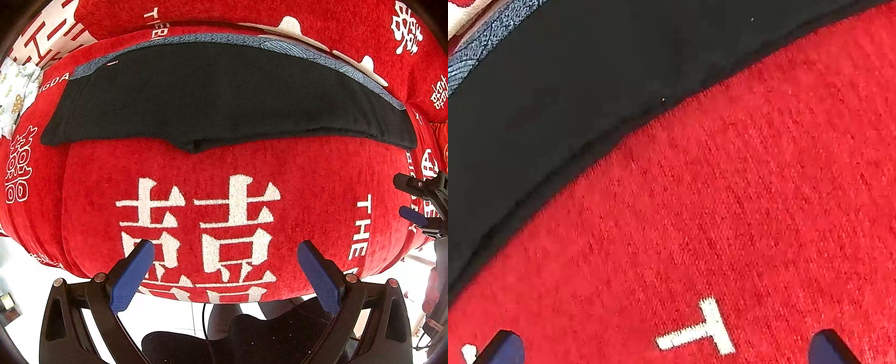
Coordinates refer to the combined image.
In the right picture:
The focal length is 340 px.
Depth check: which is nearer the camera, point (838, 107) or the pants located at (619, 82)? point (838, 107)
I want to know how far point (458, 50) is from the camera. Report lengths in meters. 0.218
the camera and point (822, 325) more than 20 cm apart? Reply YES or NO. NO
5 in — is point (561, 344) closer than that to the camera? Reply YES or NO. NO
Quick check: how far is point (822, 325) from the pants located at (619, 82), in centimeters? 15.3
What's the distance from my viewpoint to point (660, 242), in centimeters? 16.1
